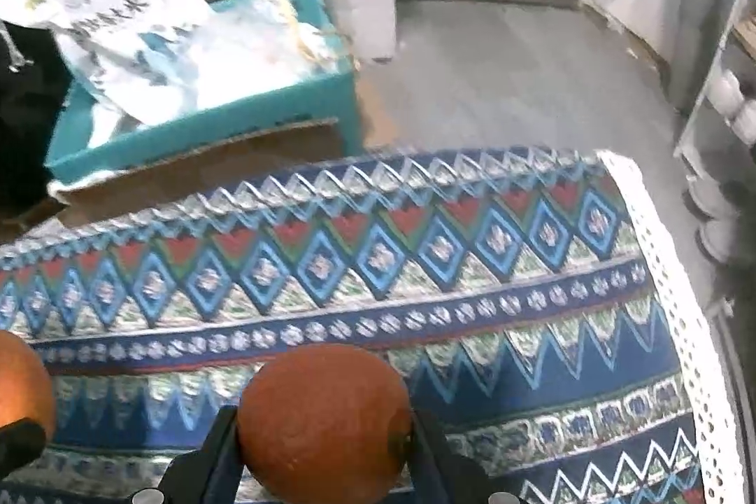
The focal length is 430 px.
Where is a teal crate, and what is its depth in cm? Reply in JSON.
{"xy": [325, 94], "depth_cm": 39.1}
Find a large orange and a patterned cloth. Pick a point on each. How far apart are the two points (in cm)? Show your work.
Large orange: at (325, 420), depth ≈ 9.9 cm
Patterned cloth: at (496, 274), depth ≈ 24.0 cm
Offset in the image plane ≈ 11.1 cm
Depth offset = 24.0 − 9.9 = 14.1 cm
Distance = √(offset in the image plane² + depth offset²) = √(11.1² + 14.1²) = 17.9 cm
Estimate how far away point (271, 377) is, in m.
0.110
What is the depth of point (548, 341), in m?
0.216
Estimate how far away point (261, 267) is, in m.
0.262
